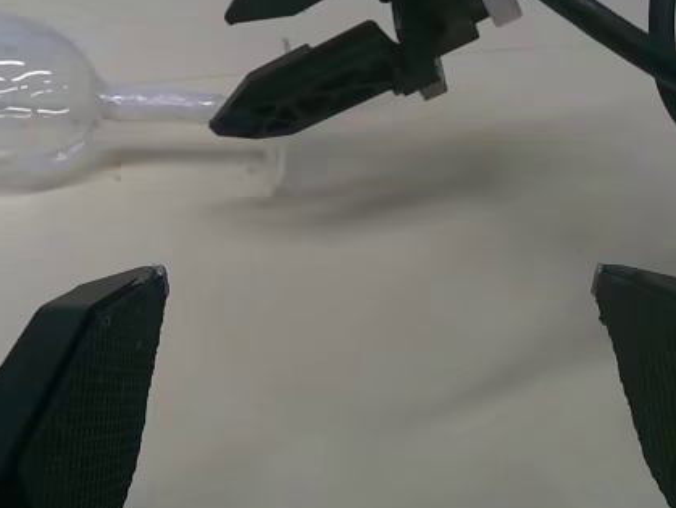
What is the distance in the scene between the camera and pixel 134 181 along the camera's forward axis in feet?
0.99

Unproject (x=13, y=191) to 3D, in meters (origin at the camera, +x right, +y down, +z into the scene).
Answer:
(-0.147, -0.029, 0.284)

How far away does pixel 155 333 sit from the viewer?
101mm

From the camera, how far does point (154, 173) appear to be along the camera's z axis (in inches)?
12.14

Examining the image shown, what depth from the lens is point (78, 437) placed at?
6.9 cm

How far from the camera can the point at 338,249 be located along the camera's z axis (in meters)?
0.29

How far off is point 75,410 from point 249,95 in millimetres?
192

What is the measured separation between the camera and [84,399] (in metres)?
0.07

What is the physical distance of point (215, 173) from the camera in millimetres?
316

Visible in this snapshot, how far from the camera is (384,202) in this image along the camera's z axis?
317 mm

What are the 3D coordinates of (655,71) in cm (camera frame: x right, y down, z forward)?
(7.4, -4.3, 14.6)

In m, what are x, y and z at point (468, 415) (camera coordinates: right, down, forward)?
(0.047, 0.058, 0.232)

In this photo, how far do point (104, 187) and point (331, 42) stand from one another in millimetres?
134

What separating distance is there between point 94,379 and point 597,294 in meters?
0.08

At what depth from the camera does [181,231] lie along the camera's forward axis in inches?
11.18

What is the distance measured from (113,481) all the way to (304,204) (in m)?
0.24
